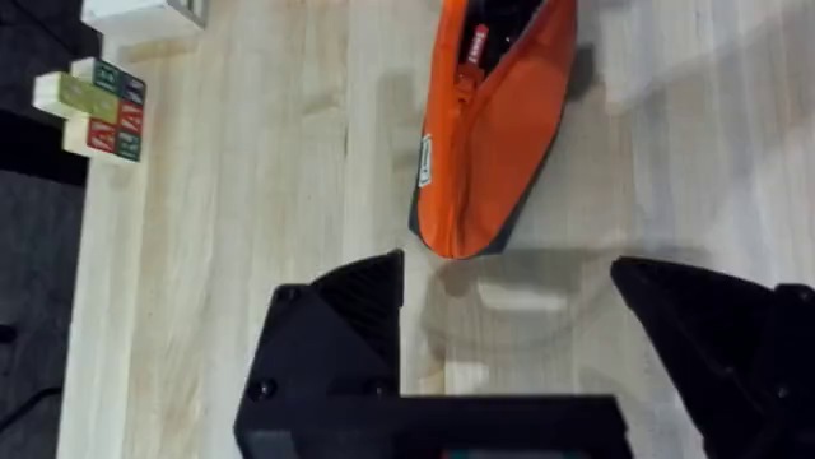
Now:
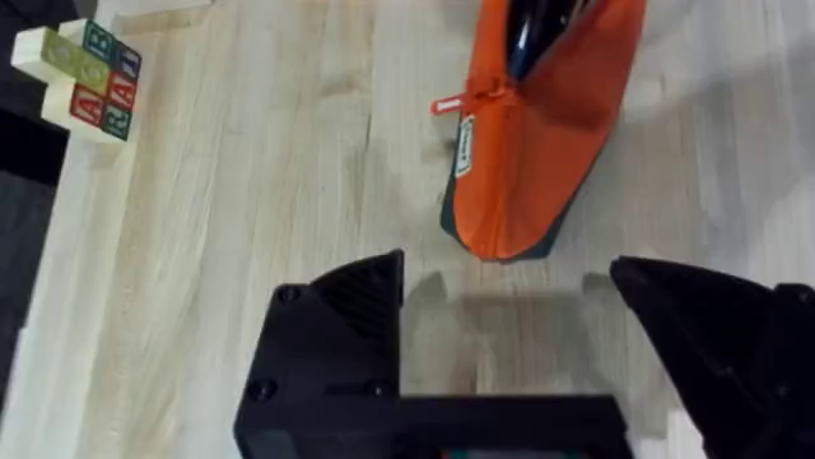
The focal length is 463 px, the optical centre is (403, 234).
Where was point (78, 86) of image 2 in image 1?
[92, 119]
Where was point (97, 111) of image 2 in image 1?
[110, 139]
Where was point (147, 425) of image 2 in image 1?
[177, 408]
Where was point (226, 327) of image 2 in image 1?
[235, 323]
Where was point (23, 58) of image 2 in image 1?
[43, 100]
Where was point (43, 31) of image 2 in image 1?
[58, 75]
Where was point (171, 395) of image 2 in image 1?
[195, 383]
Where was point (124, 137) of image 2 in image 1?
[136, 158]
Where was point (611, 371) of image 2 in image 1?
[559, 350]
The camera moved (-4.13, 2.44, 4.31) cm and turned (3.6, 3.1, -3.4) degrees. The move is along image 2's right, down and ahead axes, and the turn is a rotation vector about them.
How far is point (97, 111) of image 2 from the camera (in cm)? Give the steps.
In image 1: (110, 139)
Lens distortion: small
Without the rotation = (110, 139) rotated by (-3.6, -3.1, 3.4) degrees = (83, 148)
Shift in y = 148 − 111 = 37 px
Pixels from centre = 148 − 234 = -86 px
Depth = (focal length × move down − pixels from centre × move ahead) ÷ shift = (463 × 2.44 − (-86) × 4.31) ÷ 37 = (1129.72 − (-370.66)) ÷ 37 = 1500.38 ÷ 37 = 40.6 cm
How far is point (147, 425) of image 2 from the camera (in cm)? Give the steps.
In image 1: (177, 408)
Lens distortion: small
Without the rotation = (177, 408) rotated by (-3.6, -3.1, 3.4) degrees = (127, 432)
Shift in x = 127 − 147 = -20 px
Pixels from centre = 127 − 403 = -276 px
Depth = (focal length × move right − pixels from centre × move ahead) ÷ shift = (463 × (-4.13) − (-276) × 4.31) ÷ (-20) = (-1912.19 − (-1189.56)) ÷ (-20) = -722.63 ÷ (-20) = 36.1 cm
